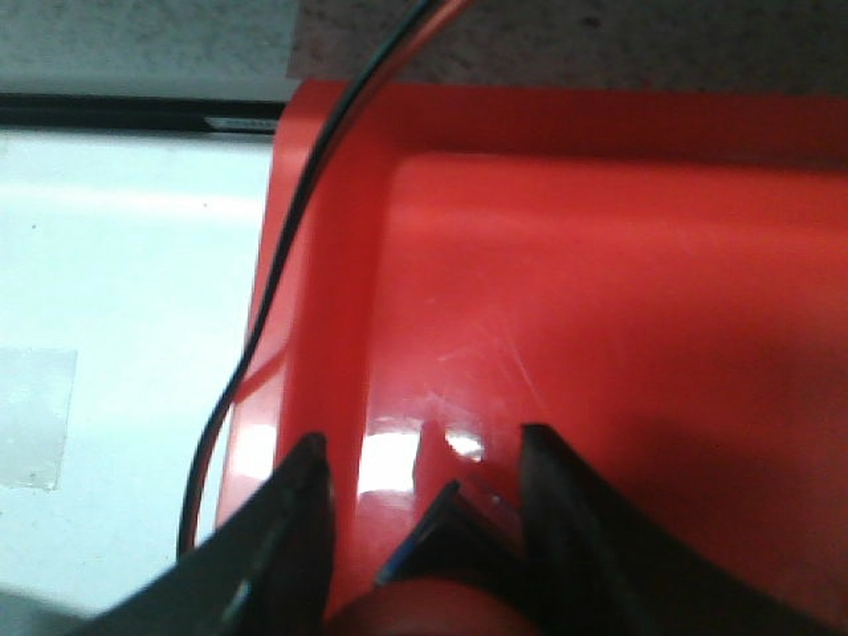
**Question:** If I'm the end effector, what's the offset to the red tray at (614, 268) from my fingertips? A rough figure will do. Reply in plain English.
**Answer:** 48 millimetres right, 18 millimetres up and 69 millimetres forward from the fingertips.

